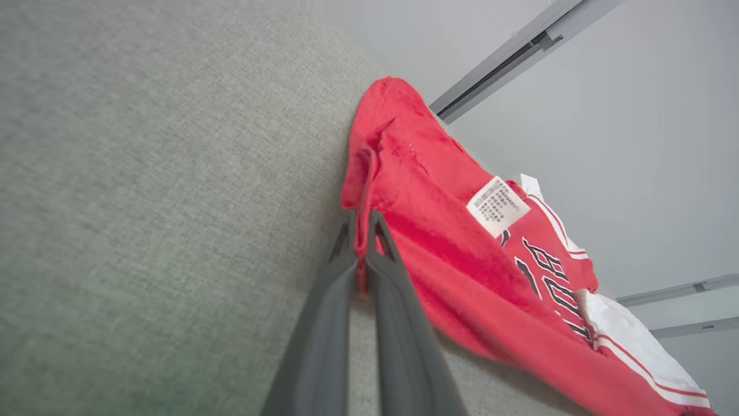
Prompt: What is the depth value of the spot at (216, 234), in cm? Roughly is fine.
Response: 10 cm

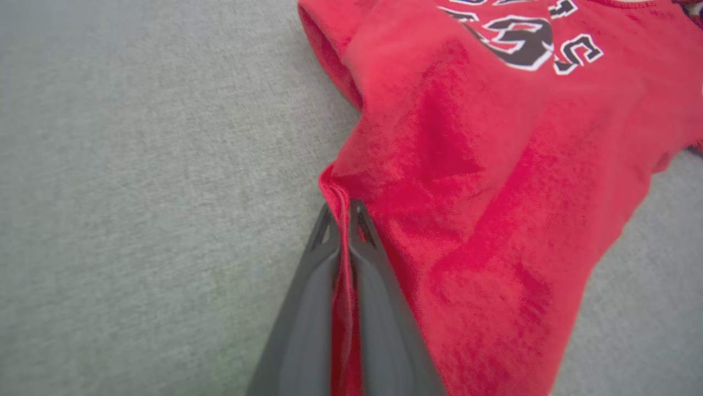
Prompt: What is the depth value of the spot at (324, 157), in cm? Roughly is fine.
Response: 12 cm

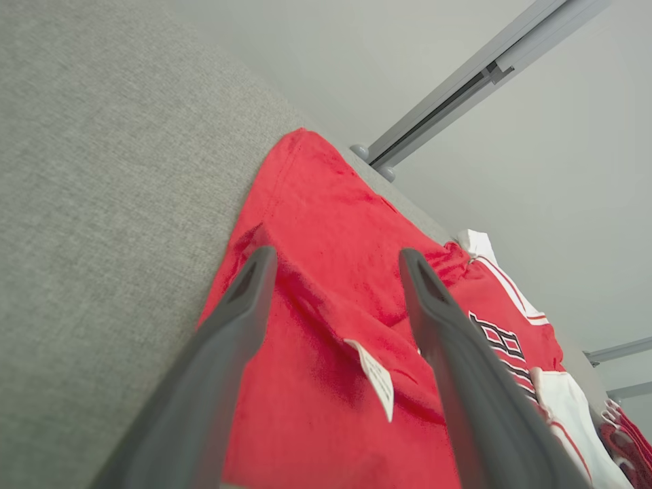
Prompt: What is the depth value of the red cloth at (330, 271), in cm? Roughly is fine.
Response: 20 cm

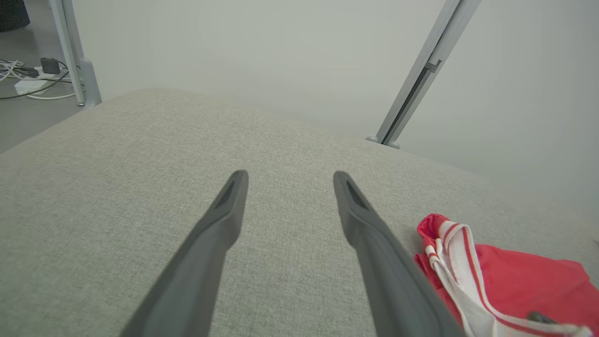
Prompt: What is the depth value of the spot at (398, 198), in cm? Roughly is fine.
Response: 31 cm

